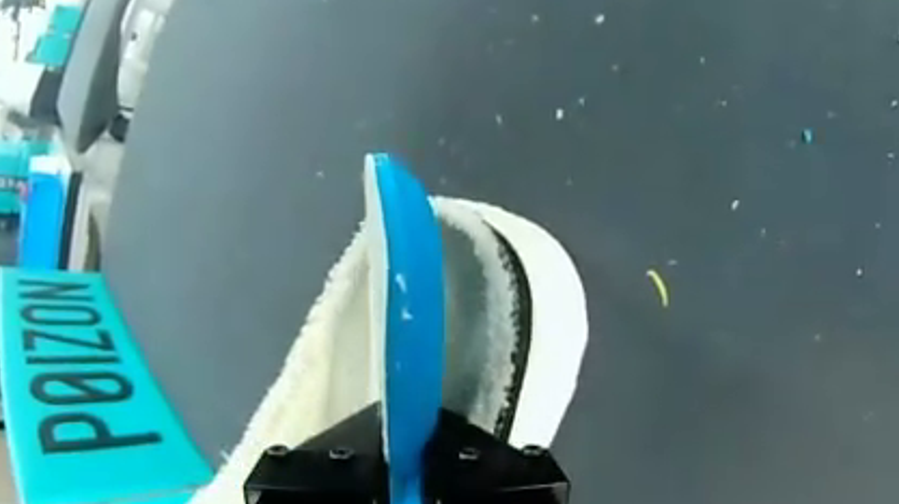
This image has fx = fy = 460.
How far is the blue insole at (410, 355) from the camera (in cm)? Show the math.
Physical span ≈ 1.4 cm
Edge pixels: (381, 357), (446, 353)
Span in pixels = √((446 − 381)² + (357 − 353)²) = 65 px
Distance = focal length × physical span ÷ span in pixels = 460 × 1.4 ÷ 65 = 9.9 cm
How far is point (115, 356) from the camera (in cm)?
37.8
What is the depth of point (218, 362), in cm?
29.7
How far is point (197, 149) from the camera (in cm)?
34.9
